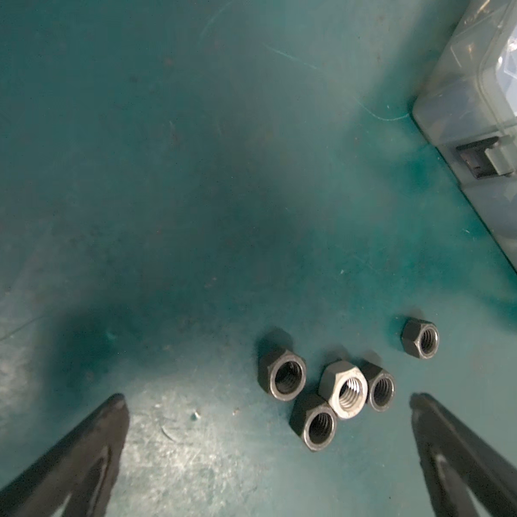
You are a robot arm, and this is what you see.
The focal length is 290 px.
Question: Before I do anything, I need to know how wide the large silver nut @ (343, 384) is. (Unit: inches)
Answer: The large silver nut @ (343, 384) is approximately 1.1 inches in width.

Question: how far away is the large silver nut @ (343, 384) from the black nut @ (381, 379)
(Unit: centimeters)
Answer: The black nut @ (381, 379) and the large silver nut @ (343, 384) sit about 2.5 centimeters from each other.

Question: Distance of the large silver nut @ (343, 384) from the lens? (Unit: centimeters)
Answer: Relative to the camera, the large silver nut @ (343, 384) sits at a depth of 16.2 centimeters.

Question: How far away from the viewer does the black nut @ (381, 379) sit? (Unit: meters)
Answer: The black nut @ (381, 379) appears at a camera distance of 0.170 meters.

